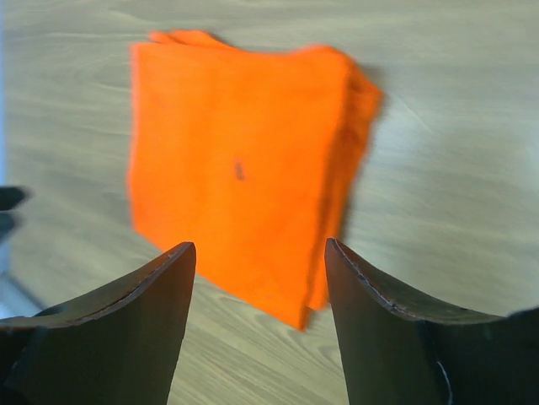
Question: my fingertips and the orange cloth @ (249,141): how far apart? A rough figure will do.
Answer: 14 centimetres

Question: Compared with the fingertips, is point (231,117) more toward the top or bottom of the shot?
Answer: top

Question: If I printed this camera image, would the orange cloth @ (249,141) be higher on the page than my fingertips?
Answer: yes

